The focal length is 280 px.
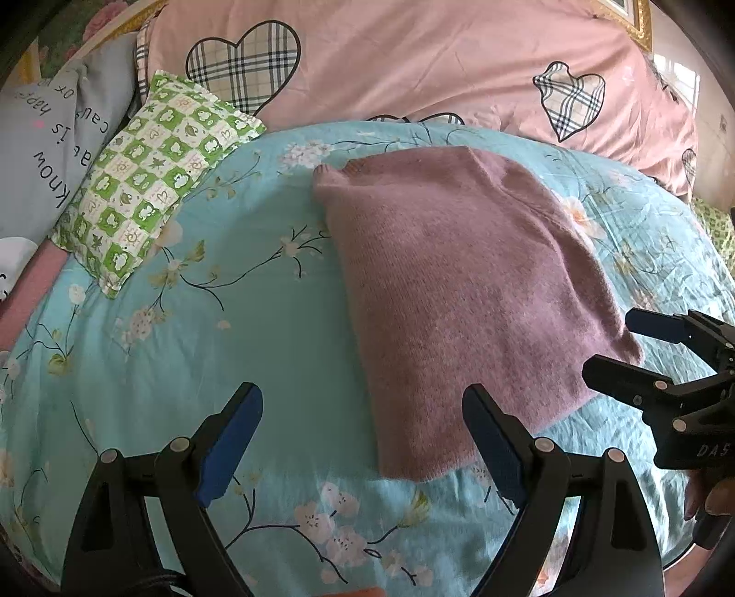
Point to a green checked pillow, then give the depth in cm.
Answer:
(152,184), 28.8 cm

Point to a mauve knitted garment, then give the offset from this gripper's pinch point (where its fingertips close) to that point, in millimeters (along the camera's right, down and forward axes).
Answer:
(460,285), offset (63, -49, 44)

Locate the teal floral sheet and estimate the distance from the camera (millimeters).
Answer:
[207, 322], 229 millimeters

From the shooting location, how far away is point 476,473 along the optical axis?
0.148 meters

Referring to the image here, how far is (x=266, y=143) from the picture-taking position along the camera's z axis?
0.375 metres

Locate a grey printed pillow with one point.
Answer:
(51, 152)

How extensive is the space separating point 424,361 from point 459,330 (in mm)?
28

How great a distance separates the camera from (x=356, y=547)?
0.124 metres

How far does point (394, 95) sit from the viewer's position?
14.04 inches

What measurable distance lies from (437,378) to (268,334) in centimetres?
13.8

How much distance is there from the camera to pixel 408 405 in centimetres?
14.8

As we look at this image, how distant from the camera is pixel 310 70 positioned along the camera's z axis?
0.946ft

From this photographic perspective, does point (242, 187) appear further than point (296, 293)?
Yes

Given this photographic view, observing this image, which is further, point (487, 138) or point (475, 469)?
point (487, 138)

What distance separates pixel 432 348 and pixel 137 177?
431 millimetres

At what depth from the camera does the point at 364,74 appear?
30.0 cm

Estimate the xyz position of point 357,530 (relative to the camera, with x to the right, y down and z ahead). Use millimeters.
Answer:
(-3, 134, 131)

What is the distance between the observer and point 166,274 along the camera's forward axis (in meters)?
0.267

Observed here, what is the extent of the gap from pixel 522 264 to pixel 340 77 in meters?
0.350

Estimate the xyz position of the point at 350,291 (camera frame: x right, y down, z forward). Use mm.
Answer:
(-8, -11, 195)
